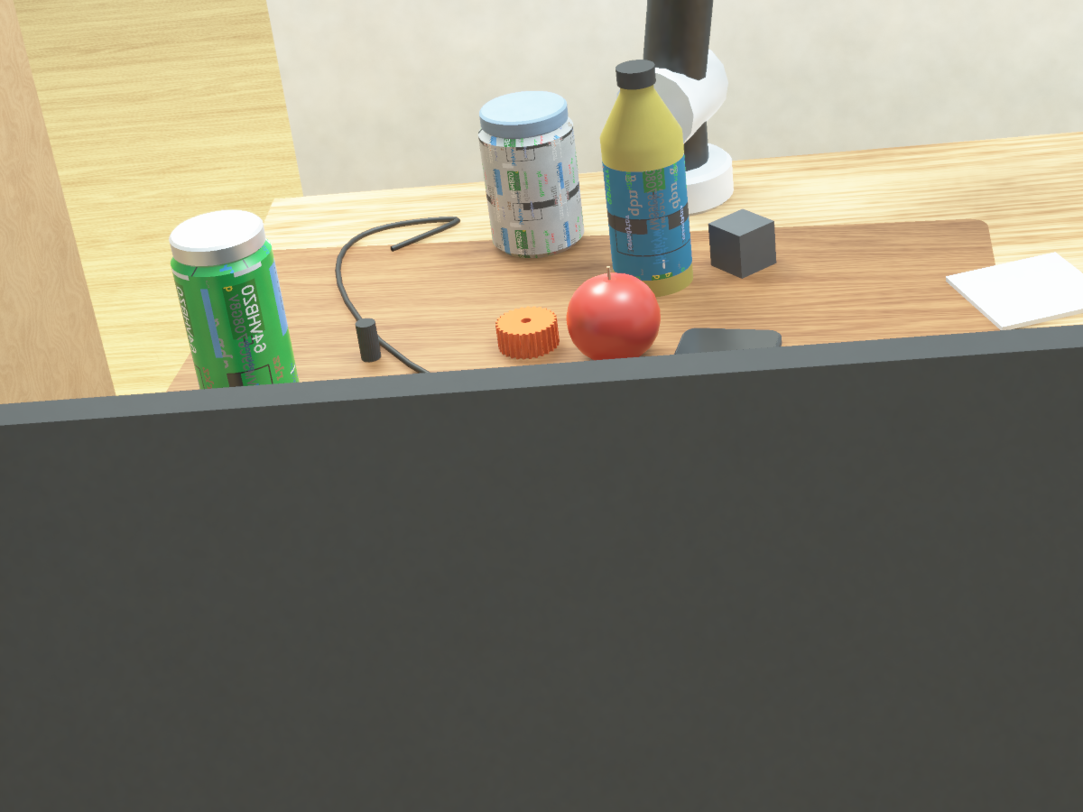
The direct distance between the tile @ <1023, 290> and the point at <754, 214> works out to 0.2 m.
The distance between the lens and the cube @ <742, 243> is 1.4 m.
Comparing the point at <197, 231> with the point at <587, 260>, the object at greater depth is the point at <587, 260>.
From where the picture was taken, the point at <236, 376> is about 1.3 m away.
